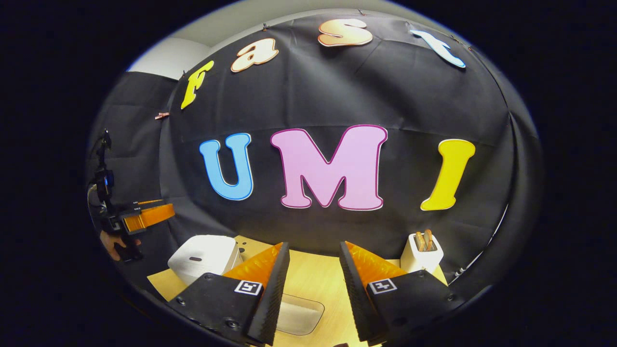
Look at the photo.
The spot at pixel (254,235) — depth? Round it.
76 centimeters
Of the spot at pixel (299,153) and the spot at pixel (279,223), which is a longer way from the camera?
the spot at pixel (279,223)
Who's farther from the camera here, the spot at pixel (425,203) or the spot at pixel (382,226)?
the spot at pixel (382,226)
If I'm looking through this camera, how far away is the spot at pixel (198,118)? Round it.
55 centimeters
Tell me the distance from the camera to the spot at pixel (228,117). Round it.
51 centimeters
